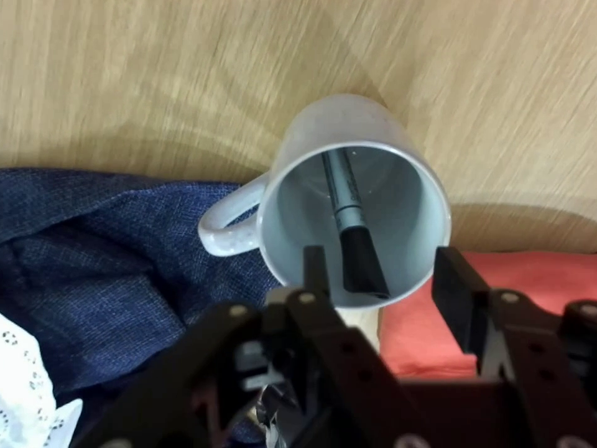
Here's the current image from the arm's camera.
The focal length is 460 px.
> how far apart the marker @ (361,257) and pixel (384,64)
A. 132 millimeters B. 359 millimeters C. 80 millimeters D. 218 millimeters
A
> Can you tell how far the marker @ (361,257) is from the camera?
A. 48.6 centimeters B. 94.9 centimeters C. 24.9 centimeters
C
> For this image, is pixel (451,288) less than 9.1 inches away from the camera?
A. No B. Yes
B
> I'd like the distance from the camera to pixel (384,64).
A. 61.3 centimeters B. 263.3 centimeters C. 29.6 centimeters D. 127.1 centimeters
C
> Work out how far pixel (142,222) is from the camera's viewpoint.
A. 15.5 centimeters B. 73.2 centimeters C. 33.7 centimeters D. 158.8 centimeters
C
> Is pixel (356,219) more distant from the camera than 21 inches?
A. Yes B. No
B
